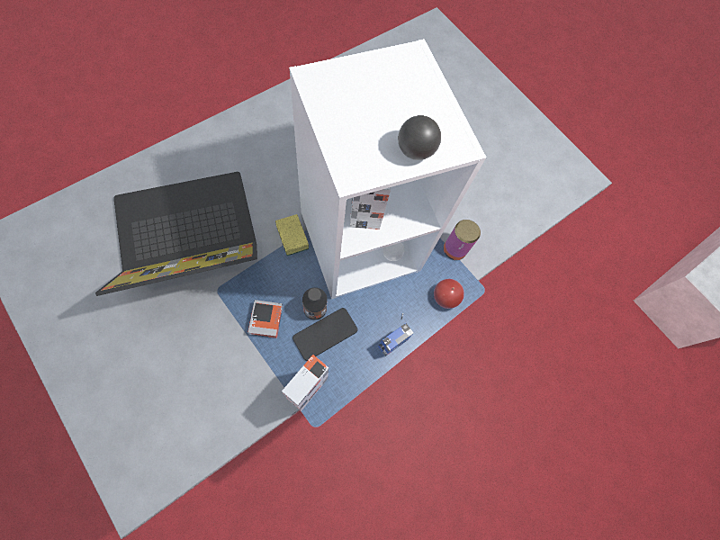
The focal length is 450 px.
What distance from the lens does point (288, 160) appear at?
1310mm

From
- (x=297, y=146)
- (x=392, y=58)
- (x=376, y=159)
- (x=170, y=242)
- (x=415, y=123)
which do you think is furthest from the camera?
(x=170, y=242)

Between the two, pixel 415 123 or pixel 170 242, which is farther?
pixel 170 242

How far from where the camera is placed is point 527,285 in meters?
2.136

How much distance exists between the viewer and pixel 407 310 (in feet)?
3.860

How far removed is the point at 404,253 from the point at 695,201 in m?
2.038

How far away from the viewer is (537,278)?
2153mm

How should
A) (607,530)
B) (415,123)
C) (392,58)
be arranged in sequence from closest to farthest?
(415,123)
(392,58)
(607,530)

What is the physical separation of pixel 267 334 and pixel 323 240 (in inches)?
11.11

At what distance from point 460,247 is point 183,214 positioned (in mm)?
733

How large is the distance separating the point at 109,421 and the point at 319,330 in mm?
512

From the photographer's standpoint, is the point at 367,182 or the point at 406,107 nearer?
the point at 367,182

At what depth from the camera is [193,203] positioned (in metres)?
1.223

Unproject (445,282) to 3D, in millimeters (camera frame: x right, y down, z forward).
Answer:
(214, 31, 1147)

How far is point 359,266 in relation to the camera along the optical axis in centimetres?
119.7

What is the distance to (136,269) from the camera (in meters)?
1.121

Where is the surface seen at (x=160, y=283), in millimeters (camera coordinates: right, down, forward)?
(-504, 33, 1150)

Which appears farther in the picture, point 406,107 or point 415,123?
point 406,107

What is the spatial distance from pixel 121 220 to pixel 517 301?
165.7 centimetres

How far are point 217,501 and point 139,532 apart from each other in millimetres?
286

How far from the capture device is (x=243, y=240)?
1.197 meters

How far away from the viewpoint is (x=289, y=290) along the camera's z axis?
117.1cm

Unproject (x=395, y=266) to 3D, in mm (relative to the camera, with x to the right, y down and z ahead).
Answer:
(94, -8, 1205)
